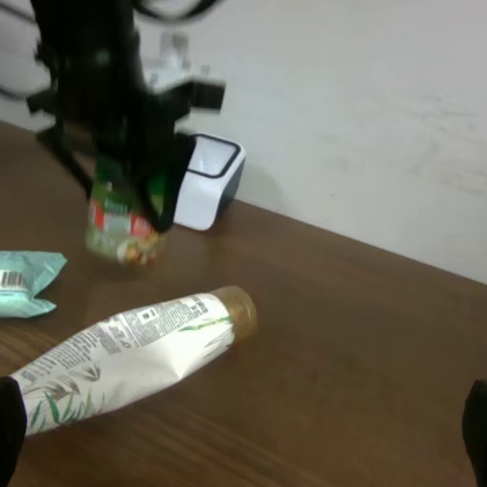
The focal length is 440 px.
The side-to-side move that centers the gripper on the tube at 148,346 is 2.5 inches to the left.
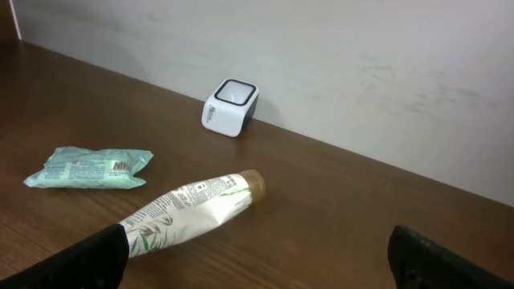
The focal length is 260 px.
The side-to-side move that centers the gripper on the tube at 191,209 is 2.9 inches to the left.
